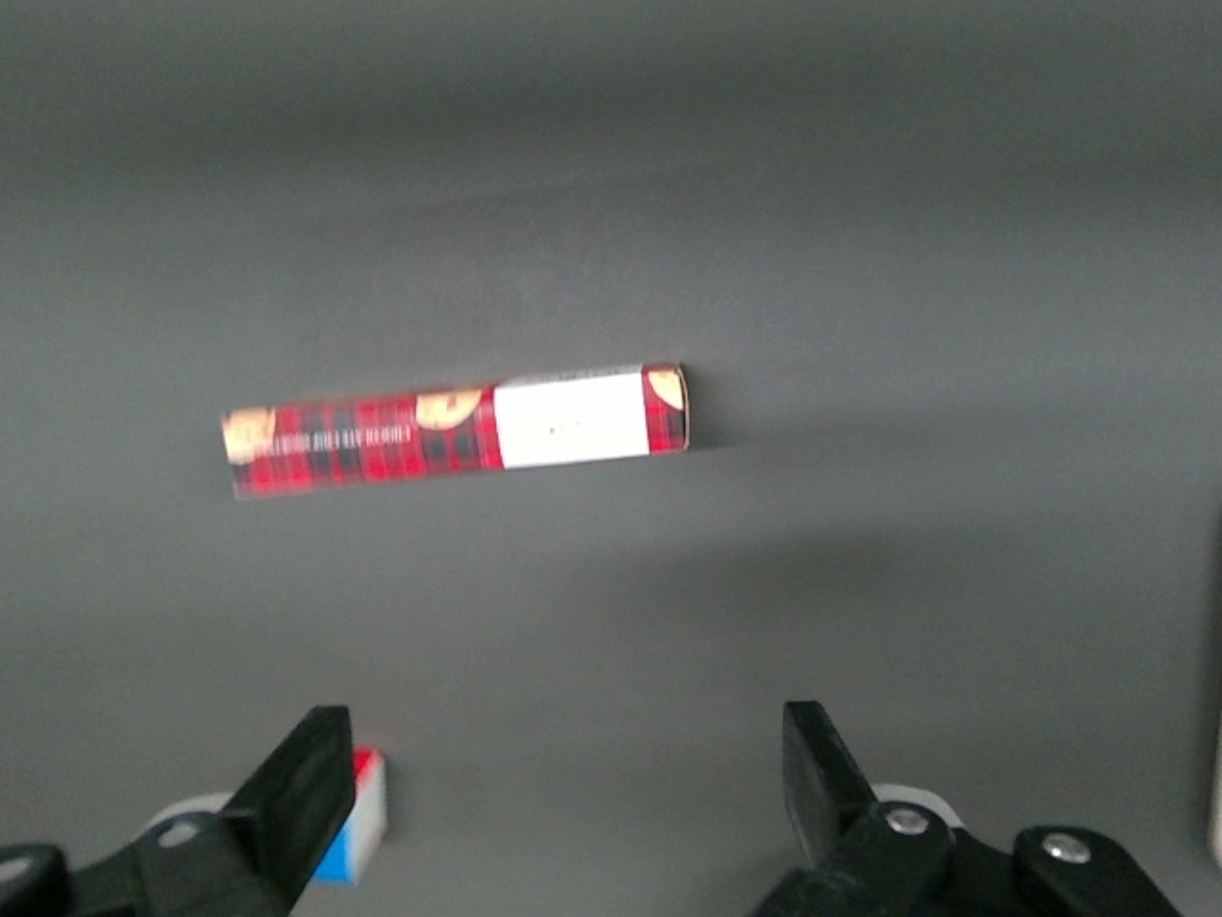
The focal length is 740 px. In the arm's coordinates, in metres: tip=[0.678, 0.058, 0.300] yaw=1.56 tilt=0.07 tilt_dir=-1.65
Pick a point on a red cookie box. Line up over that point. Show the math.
Red cookie box: at (457, 430)
Going straight down, the gripper lands at: (628, 478)
Gap right in the image ≈ -0.078 m
Gap up in the image ≈ 0.039 m
Image right, in the arm's axes = (cos(yaw), sin(yaw)) = (cos(1.56), sin(1.56)) = (0.011, 1.000)
Image up, in the arm's axes = (-sin(yaw), cos(yaw)) = (-1.000, 0.011)
Move = gap right × image right + gap up × image up = -0.078 × (0.011, 1.000) + 0.039 × (-1.000, 0.011) = (-0.040, -0.078) m
Goal = tip + move = (0.678, 0.058) + (-0.040, -0.078) = (0.638, -0.020) m
Distance to move = √((-0.040)² + (-0.078)²) = 0.088 m
Lined up to begin with (within 0.02 m)? 0.088 ≥ 0.02, so no
